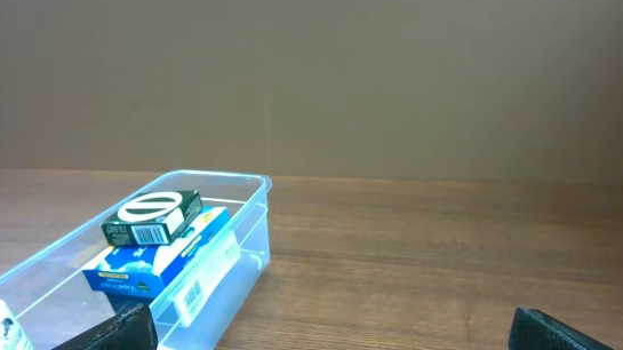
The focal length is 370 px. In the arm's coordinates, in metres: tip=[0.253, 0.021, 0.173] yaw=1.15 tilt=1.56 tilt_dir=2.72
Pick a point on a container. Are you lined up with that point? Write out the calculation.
Container: pixel (42, 288)
Going straight down, the gripper lands: below the picture
Gap right in the picture ≈ -0.236 m
Gap up in the picture ≈ 0.152 m
Picture right, in the arm's axes = (cos(yaw), sin(yaw)) = (cos(1.15), sin(1.15)) = (0.408, 0.913)
Picture up, in the arm's axes = (-sin(yaw), cos(yaw)) = (-0.913, 0.408)
Move = gap right × picture right + gap up × picture up = -0.236 × (0.408, 0.913) + 0.152 × (-0.913, 0.408) = (-0.235, -0.153) m
Target = tip + move = (0.253, 0.021) + (-0.235, -0.153) = (0.018, -0.132) m
Distance to move = √((-0.235)² + (-0.153)²) = 0.280 m
Lined up (within 0.02 m)? 0.280 ≥ 0.02, so no
